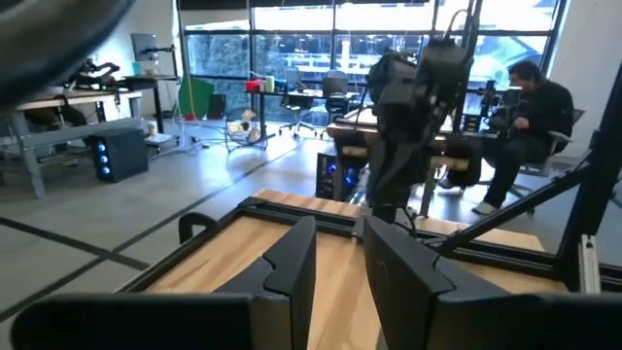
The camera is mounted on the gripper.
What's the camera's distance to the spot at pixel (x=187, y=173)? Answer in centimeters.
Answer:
~374.1 cm
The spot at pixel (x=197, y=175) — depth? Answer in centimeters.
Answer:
~368.2 cm
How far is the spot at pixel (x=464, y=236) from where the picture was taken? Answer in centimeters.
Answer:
~67.6 cm
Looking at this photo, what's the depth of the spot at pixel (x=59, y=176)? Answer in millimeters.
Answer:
~3515 mm
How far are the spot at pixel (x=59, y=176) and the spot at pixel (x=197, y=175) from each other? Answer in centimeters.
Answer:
~151.9 cm
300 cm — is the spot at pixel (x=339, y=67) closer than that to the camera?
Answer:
no
